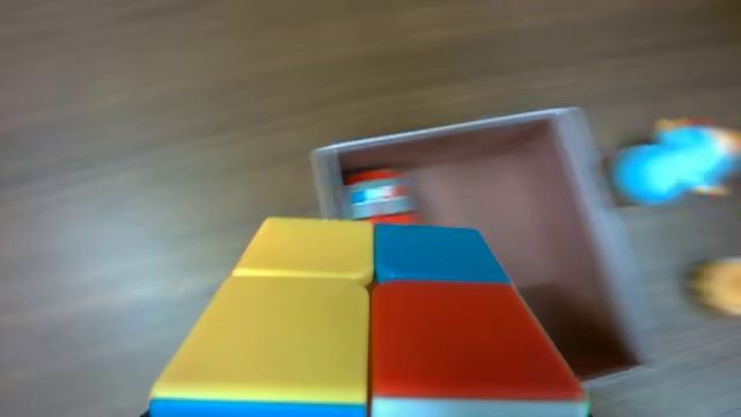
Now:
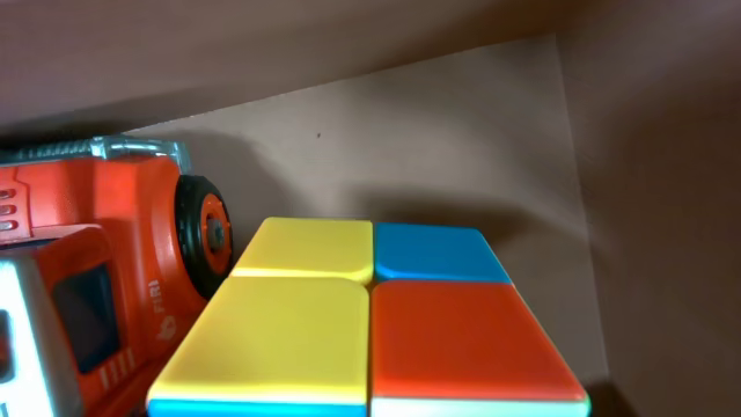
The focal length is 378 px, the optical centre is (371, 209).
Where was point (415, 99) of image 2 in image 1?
[477, 172]
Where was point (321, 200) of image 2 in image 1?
[444, 203]
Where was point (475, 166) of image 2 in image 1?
[498, 195]
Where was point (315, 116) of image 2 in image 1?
[443, 175]
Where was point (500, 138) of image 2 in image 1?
[507, 186]
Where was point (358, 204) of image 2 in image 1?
[457, 206]
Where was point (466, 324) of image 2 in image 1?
on the gripper
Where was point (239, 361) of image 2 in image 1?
on the gripper
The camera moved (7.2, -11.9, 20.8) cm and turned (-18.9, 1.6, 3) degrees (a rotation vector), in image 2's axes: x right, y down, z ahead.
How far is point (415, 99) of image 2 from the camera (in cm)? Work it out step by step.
Same point in image 1: (477, 172)
Lens distortion: small
With the camera's turn undone = (477, 172) rotated by (18.9, -1.6, -3) degrees = (469, 32)
Parallax in y = 32 - 99 = -67 px
Pixels from centre = 32 - 209 = -177 px
Depth = (focal length · move down - pixels from centre · move ahead) / parallax = (378 · (-11.9) - (-177) · 20.8) / (-67) = (-4498.2 - (-3681.6)) / (-67) = -816.6 / (-67) = 12.2 cm
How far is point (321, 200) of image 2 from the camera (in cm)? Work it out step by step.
Same point in image 1: (444, 203)
Lens distortion: small
With the camera's turn undone = (444, 203) rotated by (18.9, -1.6, -3) degrees = (433, 69)
Parallax in y = 69 - 200 = -131 px
Pixels from centre = 69 - 209 = -140 px
Depth = (focal length · move down - pixels from centre · move ahead) / parallax = (378 · (-11.9) - (-140) · 20.8) / (-131) = (-4498.2 - (-2912)) / (-131) = -1586.2 / (-131) = 12.1 cm
